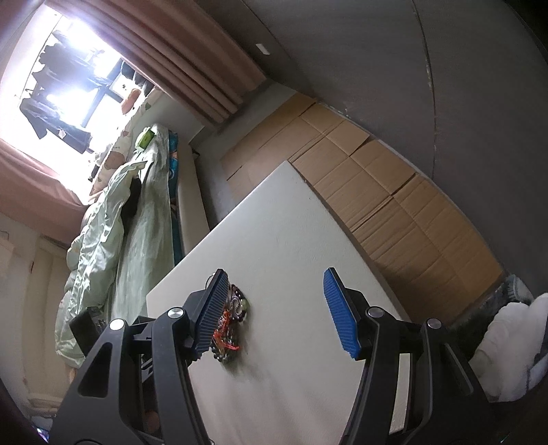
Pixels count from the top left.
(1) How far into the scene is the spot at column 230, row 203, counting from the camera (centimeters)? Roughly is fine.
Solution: 110 centimeters.
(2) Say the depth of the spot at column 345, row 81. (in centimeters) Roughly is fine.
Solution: 60 centimeters.
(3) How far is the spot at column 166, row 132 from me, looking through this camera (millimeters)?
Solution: 1265 millimeters.
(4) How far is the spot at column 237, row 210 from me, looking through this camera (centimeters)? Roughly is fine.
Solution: 33 centimeters.
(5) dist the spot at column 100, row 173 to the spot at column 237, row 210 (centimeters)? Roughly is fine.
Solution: 187 centimeters.
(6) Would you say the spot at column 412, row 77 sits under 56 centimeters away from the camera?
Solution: Yes.
